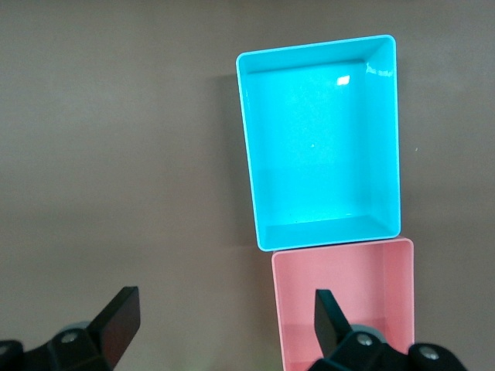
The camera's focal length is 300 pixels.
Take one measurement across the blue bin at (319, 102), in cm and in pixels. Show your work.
Real size ≈ 32.3 cm
Edges: (314, 44), (337, 242)
Apparent size = sqrt((337 - 314)^2 + (242 - 44)^2) = 199 px
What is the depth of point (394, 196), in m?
0.496
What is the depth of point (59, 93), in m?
0.569
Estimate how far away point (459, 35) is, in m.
0.538
